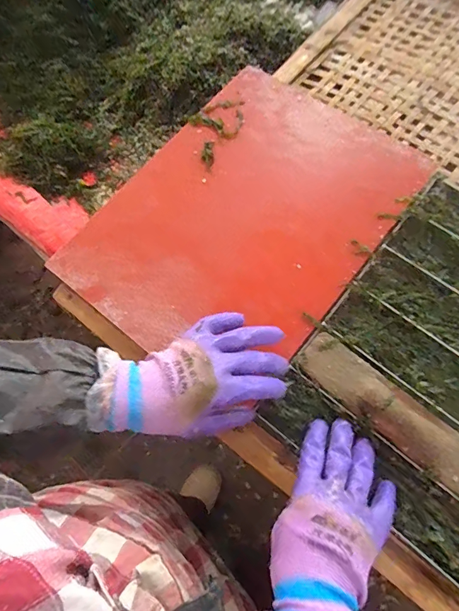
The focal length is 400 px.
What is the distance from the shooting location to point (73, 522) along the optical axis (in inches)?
12.87

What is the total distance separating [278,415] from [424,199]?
0.30 meters

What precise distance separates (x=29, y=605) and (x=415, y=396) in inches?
13.95

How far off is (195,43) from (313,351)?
0.56 meters

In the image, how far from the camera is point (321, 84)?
0.57 m

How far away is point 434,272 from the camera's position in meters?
0.45

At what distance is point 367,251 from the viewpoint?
44.9cm

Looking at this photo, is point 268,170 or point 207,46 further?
point 207,46

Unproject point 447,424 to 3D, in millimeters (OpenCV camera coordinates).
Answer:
(211, 115, 384)

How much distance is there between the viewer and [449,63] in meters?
0.57

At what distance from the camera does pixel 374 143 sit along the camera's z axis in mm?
498

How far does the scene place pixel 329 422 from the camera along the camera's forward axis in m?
0.39

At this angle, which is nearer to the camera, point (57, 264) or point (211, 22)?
point (57, 264)

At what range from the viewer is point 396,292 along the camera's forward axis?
43.5 centimetres

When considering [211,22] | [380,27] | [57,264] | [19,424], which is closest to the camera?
[19,424]

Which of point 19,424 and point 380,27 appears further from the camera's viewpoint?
point 380,27

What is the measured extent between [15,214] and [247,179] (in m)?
0.35

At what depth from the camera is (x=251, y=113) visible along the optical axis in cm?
52.8

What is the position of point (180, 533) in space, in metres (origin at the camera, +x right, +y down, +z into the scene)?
(-0.065, 0.301, 0.523)

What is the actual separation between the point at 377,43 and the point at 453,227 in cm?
33.7

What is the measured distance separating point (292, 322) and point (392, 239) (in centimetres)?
15.3

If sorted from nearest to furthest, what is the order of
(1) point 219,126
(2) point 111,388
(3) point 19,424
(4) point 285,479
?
(3) point 19,424, (2) point 111,388, (4) point 285,479, (1) point 219,126

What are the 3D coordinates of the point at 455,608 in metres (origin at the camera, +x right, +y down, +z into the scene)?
(0.198, 0.266, 0.348)
